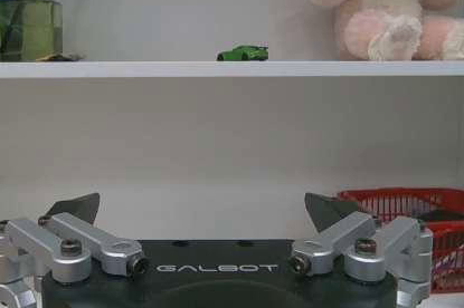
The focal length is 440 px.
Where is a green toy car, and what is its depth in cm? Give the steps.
Pixel: (243, 53)
Opposite edges: (219, 53), (267, 53)
Size in the image = 267 - 219 = 48 px
Actual size ≈ 7.4 cm
Distance from the camera = focal length × actual size / size in the image = 440 × 7.4 / 48 = 67.8 cm
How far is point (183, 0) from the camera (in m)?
0.760
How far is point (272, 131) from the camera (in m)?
0.789
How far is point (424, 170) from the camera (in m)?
0.817
